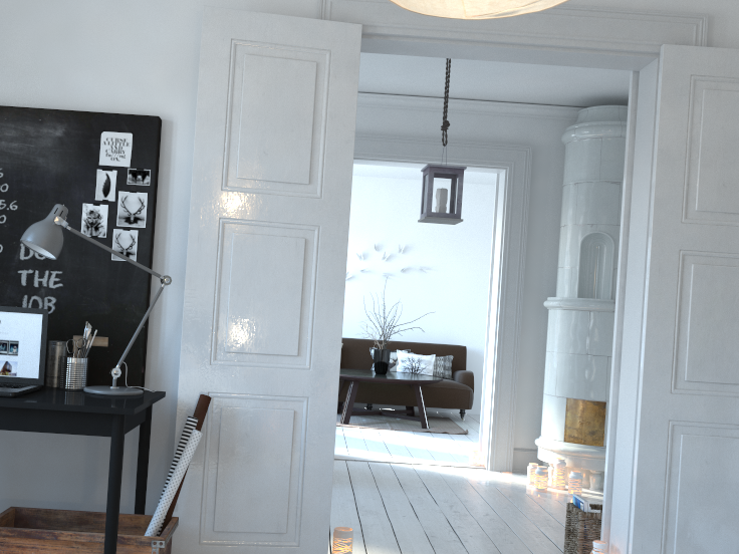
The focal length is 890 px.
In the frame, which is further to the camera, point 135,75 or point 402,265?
point 402,265

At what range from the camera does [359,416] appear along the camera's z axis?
9.82 metres

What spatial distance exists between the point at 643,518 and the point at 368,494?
2.17 metres

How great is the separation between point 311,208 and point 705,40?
182 cm

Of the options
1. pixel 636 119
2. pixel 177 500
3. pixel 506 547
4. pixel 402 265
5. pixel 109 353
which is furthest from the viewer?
pixel 402 265

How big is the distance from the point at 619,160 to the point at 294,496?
386 centimetres

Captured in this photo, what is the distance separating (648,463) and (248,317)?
1.78m

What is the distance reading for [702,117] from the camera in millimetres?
3853

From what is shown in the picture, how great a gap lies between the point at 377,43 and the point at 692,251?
161 centimetres

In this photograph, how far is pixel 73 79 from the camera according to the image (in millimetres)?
3775

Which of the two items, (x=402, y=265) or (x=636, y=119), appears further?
(x=402, y=265)

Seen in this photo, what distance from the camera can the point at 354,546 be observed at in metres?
4.29

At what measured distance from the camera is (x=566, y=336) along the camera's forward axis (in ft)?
21.1

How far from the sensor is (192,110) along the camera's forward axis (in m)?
3.80

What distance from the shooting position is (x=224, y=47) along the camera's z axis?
366 cm

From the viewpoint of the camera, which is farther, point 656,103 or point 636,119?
point 636,119

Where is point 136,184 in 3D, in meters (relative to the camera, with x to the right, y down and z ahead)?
(-0.98, -0.39, 3.72)

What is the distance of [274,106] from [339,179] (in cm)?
40

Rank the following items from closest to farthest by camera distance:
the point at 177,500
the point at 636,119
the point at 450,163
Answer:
the point at 177,500 < the point at 636,119 < the point at 450,163

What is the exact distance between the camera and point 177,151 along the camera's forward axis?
12.4ft

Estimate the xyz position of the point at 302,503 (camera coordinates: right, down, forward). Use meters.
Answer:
(-0.28, 0.94, 3.68)

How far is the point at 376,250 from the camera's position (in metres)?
10.9

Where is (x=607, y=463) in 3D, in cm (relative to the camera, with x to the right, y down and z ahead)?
(109, 86, 414)
